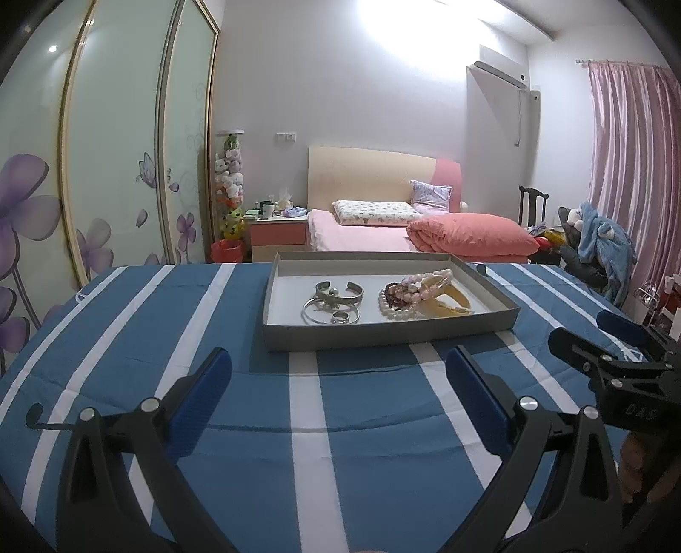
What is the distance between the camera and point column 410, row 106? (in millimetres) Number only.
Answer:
1996
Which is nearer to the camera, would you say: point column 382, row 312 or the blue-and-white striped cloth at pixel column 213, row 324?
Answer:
blue-and-white striped cloth at pixel column 213, row 324
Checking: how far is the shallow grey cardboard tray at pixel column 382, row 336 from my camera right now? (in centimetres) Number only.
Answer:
26.7
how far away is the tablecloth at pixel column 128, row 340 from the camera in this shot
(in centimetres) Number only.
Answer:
23.7
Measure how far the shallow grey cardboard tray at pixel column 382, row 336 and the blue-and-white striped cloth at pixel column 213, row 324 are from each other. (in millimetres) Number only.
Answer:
202
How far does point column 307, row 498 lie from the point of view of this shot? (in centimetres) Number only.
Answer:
12.5
